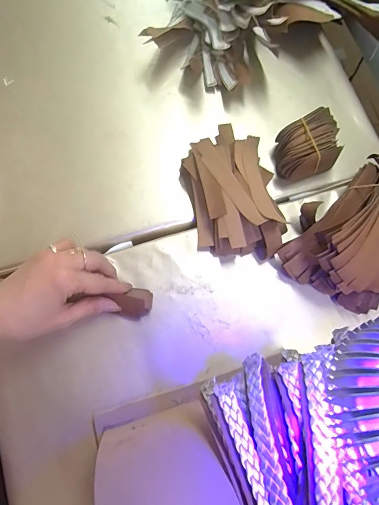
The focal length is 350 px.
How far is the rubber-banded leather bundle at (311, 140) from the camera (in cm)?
42.4
